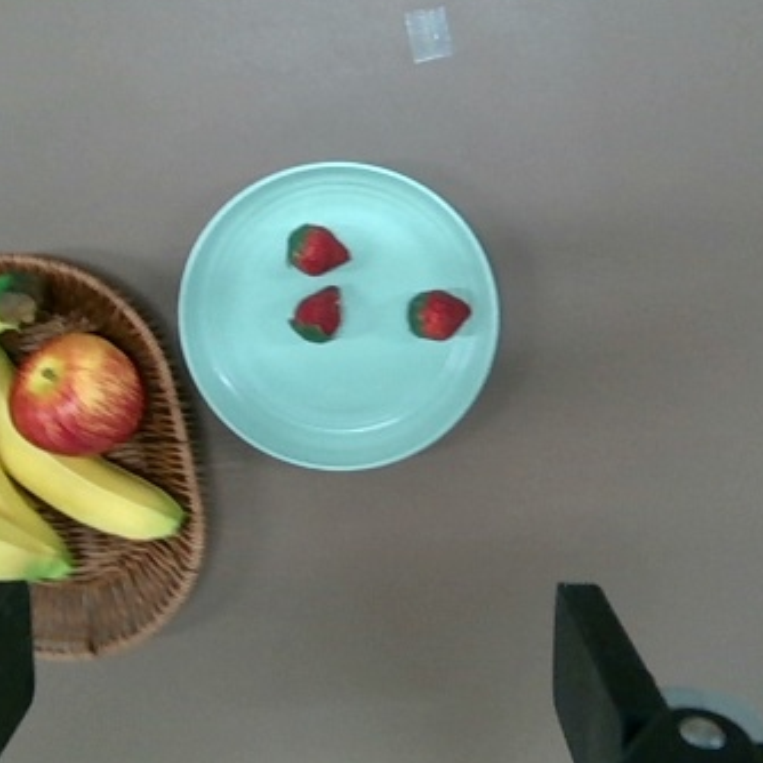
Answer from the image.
Question: Fingertips to the red strawberry near <432, 314>: how far? In centimeters, please. Digits only.
Answer: 38

Question: Fingertips to the pale mint-green plate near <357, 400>: how far? In centimeters, please. Digits only.
Answer: 41

Question: Fingertips to the red-yellow apple: how far? In centimeters, please. Digits only.
Answer: 38

Question: Fingertips to the small pale scrap: how far? In centimeters, please. Digits only.
Answer: 43

